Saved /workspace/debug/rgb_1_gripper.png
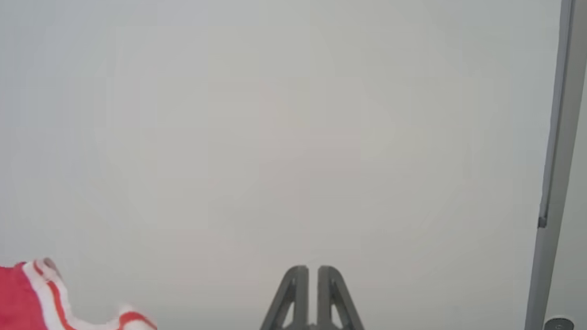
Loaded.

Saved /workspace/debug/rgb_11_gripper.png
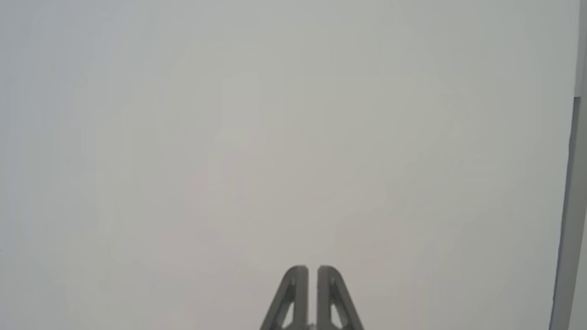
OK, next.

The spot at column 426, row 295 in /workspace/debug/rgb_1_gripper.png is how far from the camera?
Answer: 52.3 centimeters
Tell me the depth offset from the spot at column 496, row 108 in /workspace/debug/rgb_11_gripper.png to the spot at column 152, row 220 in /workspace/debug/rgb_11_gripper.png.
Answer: 6.4 centimeters
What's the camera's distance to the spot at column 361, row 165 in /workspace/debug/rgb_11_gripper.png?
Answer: 42.5 centimeters
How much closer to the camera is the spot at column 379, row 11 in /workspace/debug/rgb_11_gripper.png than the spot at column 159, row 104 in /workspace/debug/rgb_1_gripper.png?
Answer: 10.5 centimeters
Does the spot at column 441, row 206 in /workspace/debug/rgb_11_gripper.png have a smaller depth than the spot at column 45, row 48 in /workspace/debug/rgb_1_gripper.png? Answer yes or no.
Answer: yes
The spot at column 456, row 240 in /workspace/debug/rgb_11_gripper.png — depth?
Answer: 42.0 centimeters
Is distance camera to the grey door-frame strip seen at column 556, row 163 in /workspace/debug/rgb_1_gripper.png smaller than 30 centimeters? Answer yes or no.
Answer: no
